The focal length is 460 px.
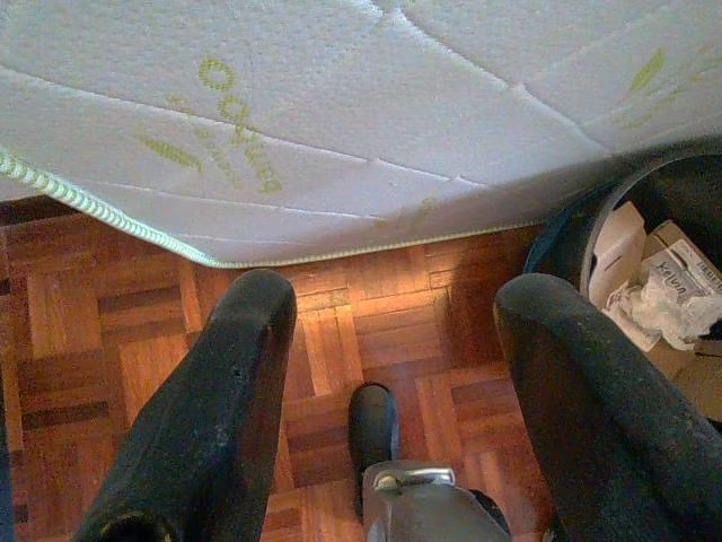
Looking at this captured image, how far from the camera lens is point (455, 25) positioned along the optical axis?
18.7 cm

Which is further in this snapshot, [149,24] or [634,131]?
[634,131]

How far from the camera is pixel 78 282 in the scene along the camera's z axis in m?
0.667

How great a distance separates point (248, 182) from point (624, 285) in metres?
0.493

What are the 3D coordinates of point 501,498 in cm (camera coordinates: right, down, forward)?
(19.6, 32.8, 65.8)

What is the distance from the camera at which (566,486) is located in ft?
0.245

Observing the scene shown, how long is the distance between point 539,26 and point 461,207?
30.4cm

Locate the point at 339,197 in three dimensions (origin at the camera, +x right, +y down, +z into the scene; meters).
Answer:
(-0.022, -0.061, 0.386)

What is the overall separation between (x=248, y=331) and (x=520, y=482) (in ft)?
2.306

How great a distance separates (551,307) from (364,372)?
0.603 metres

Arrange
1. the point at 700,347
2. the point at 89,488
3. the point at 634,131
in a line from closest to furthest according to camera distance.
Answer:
the point at 634,131 < the point at 700,347 < the point at 89,488

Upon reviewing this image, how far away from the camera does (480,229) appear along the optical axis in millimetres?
672

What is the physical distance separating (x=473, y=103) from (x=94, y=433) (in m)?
0.673

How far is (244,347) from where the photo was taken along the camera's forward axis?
0.228 ft

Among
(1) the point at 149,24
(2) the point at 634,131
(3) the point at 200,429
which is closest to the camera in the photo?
(3) the point at 200,429

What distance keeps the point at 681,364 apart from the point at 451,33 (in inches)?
20.51

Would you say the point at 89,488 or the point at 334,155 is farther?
the point at 89,488

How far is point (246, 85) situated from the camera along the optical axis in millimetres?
201

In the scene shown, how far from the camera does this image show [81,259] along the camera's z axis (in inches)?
26.39

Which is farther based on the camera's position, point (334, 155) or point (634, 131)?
point (634, 131)

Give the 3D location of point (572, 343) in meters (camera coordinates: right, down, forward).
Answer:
(0.033, 0.012, 0.073)

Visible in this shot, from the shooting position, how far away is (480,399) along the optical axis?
67.2 cm

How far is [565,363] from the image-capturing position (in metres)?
0.074
